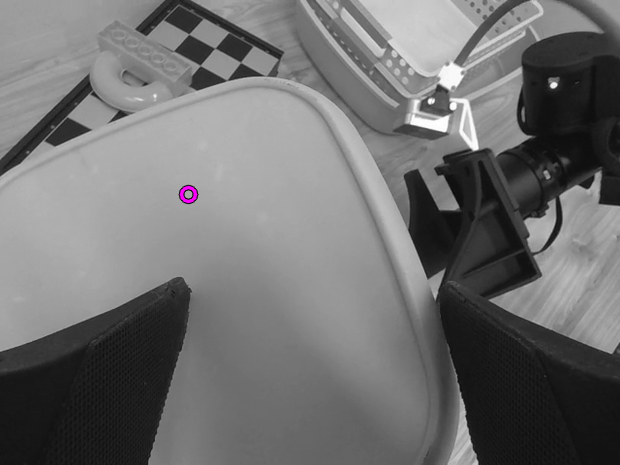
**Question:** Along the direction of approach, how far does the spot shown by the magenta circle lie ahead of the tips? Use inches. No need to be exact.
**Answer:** 1 inch

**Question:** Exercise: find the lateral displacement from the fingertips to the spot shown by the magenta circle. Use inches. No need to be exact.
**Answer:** 2 inches to the left

